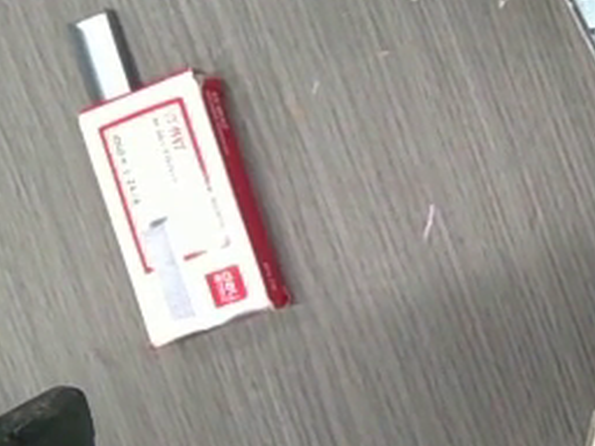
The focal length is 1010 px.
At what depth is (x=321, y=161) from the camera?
0.285m

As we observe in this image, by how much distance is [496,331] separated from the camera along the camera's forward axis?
273mm

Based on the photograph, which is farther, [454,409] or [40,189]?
[40,189]

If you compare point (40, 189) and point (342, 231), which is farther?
point (40, 189)

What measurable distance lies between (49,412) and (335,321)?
15.6 centimetres

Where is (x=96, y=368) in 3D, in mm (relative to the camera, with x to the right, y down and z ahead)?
(-59, 44, 306)

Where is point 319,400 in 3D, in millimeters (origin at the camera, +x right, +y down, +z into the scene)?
(7, 51, 287)

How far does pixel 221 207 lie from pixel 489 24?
0.087 metres

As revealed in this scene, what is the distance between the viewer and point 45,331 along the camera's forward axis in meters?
0.311

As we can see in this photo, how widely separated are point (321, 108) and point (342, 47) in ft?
0.058

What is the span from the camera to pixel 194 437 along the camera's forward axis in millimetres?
298

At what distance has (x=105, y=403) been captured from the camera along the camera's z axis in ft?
1.004

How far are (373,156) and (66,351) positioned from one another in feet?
0.362

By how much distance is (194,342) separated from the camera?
29.8 centimetres

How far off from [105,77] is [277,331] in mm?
88

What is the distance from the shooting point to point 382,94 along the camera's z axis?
0.280 meters

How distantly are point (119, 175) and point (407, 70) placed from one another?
3.32 inches

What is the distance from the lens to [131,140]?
283 millimetres

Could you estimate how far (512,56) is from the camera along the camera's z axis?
0.270 m

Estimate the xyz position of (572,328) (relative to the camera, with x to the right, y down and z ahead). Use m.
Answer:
(0.075, 0.029, 0.267)
